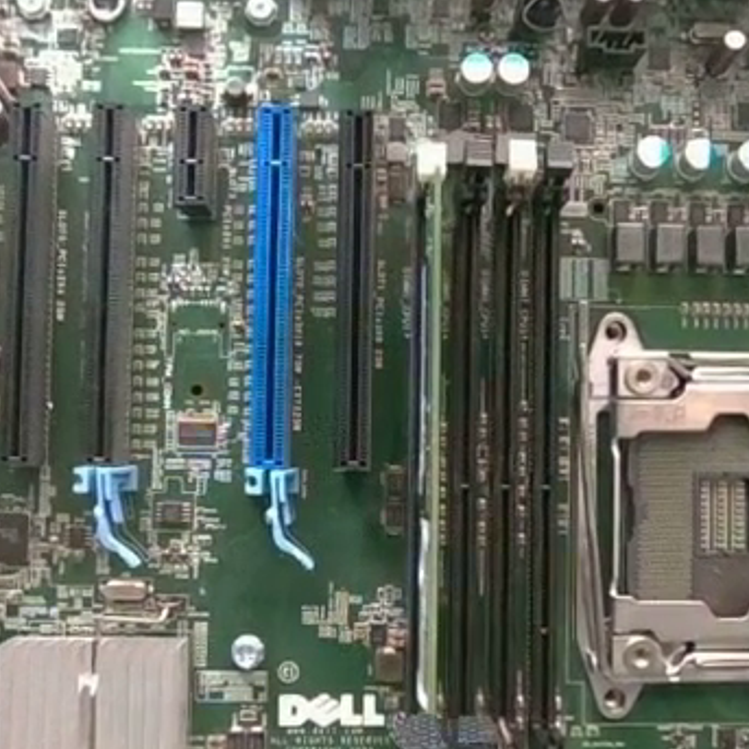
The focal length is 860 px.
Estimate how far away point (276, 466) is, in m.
0.21
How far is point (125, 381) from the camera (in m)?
0.21
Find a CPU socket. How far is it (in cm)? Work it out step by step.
Pixel: (728, 555)
Edges: (729, 355), (732, 683)
Size in pixels = sqrt((732 - 729)^2 + (683 - 355)^2) = 328 px
True size: about 8.4 cm
Distance = focal length * true size / size in pixels = 860 * 8.4 / 328 = 22.0 cm
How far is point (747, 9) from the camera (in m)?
0.23
